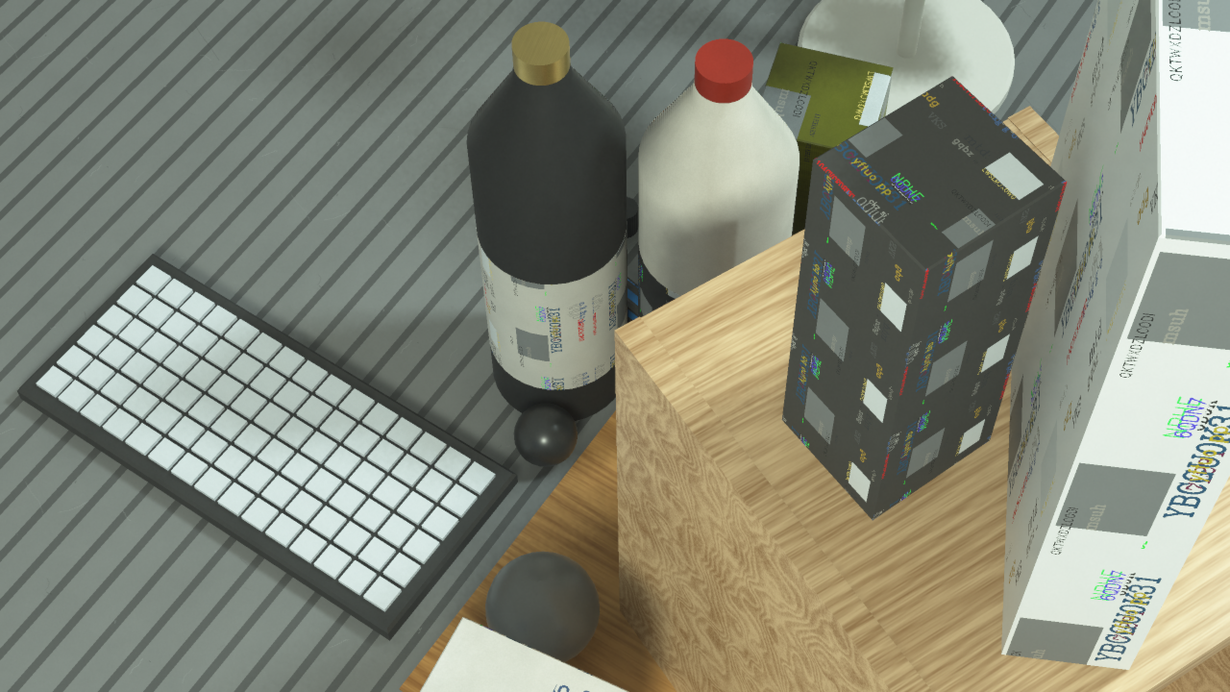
**Question:** Compute the depth of point 621,608 in camera coordinates. Reply in plain English.
**Answer:** The range from the camera to point 621,608 is 117.9 cm.

**Question:** From this vantage point, how far off is the ball @ 544,604? Reply in plain English.
**Answer:** The distance from the camera to the ball @ 544,604 comes out to 111.6 cm.

**Question:** How far into the scene is the bottle @ 551,228, counting from the camera? Reply in plain English.
**Answer:** The bottle @ 551,228 is at a depth of 108.2 cm.

**Question:** Does the camera see the box @ 914,291 from a shorter distance than point 416,288? Yes or no?
**Answer:** yes

**Question:** Distance from the box @ 914,291 to the ball @ 544,604? Reply in plain English.
**Answer:** In the real scene, the ball @ 544,604 and the box @ 914,291 are separated by 45.1 cm, point to point.

